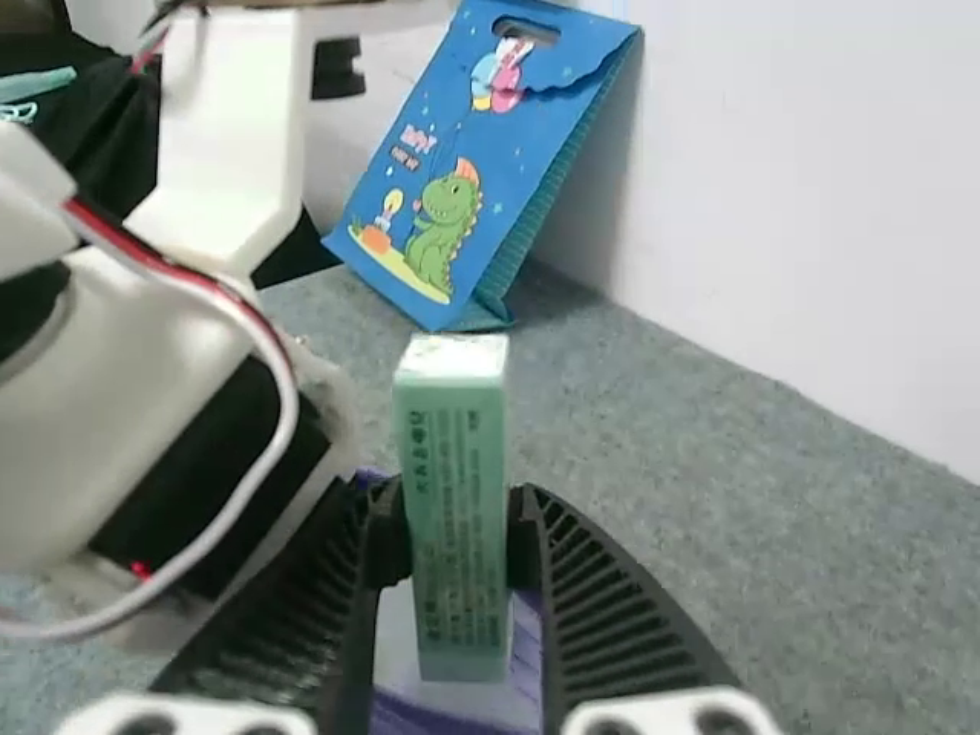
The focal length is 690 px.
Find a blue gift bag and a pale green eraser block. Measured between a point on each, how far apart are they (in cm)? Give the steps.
Blue gift bag: at (475, 170), depth: about 55.5 cm
Pale green eraser block: at (450, 414), depth: about 10.8 cm
Offset in the image plane: about 16.7 cm
Depth offset = 55.5 - 10.8 = 44.7 cm
Total distance = sqrt(offset in the image plane^2 + depth offset^2) = sqrt(16.7^2 + 44.7^2) = 47.7 cm
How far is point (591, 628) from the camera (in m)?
0.091
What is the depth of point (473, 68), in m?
0.578
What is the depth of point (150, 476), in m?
0.095
